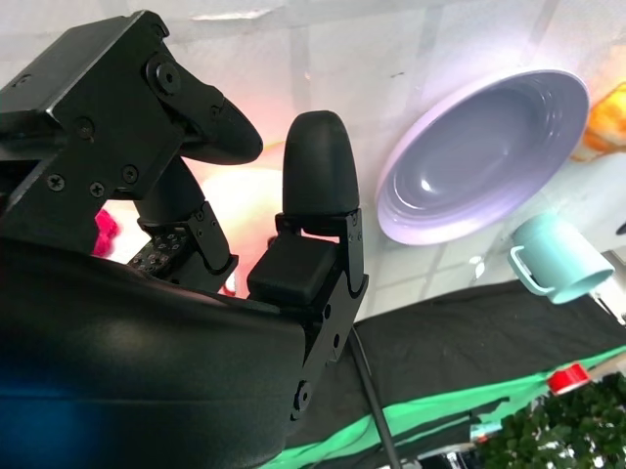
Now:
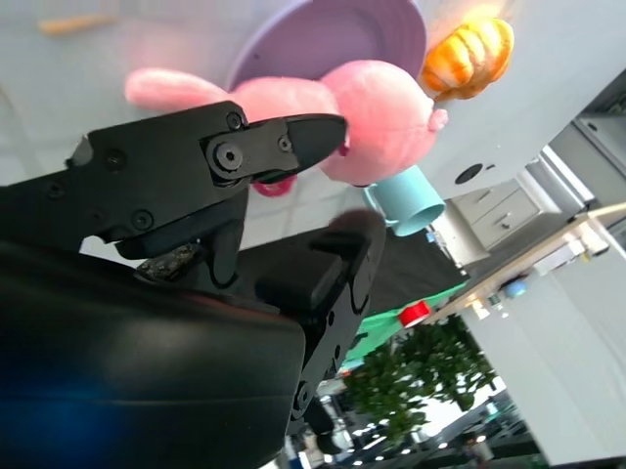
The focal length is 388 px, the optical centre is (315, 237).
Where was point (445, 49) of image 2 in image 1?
[610, 108]
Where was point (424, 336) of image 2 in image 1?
[572, 395]
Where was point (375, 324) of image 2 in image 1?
[518, 388]
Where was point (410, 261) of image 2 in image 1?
[557, 317]
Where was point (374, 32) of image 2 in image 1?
[527, 107]
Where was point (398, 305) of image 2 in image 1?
[546, 367]
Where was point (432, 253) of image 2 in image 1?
[585, 307]
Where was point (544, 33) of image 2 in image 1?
out of view
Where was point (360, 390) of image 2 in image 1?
[495, 453]
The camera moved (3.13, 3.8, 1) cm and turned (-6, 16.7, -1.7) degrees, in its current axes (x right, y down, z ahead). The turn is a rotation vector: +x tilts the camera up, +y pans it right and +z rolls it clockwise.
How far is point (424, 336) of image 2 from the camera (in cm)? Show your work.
Same point in image 1: (572, 395)
Lens distortion: small
With the camera's turn undone = (572, 395) rotated by (6, -16.7, 1.7) degrees = (423, 338)
Disparity in y = 338 - 336 = 2 px, too small to triangulate
Depth by eye ≈ 442.4 cm
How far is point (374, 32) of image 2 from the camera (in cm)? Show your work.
Same point in image 1: (527, 107)
Lens distortion: small
With the camera's turn undone = (527, 107) rotated by (6, -16.7, 1.7) degrees = (406, 81)
Disparity in y = 81 - 32 = 49 px
Pixels from centre = 81 - 237 = -156 px
Depth = (focal length · move down - pixels from centre · move ahead) / disparity = (388 · 3.8 - (-156) · 1) / 49 = (1474.4 - (-156)) / 49 = 1630.4 / 49 = 33.3 cm
